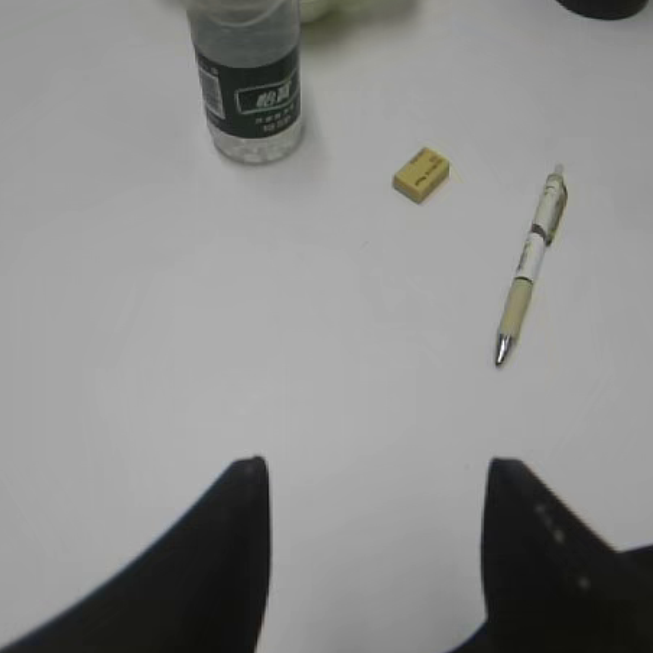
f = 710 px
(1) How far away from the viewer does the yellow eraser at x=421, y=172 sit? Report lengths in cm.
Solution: Roughly 43.2 cm from the viewpoint.
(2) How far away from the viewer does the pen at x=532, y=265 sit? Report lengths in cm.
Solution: Roughly 40.3 cm from the viewpoint.
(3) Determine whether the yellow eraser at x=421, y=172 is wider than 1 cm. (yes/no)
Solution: Yes
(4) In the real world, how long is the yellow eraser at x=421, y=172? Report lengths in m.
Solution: It's about 0.035 m long.
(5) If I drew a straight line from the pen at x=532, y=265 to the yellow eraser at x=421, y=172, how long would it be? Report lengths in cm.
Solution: roughly 8.9 cm
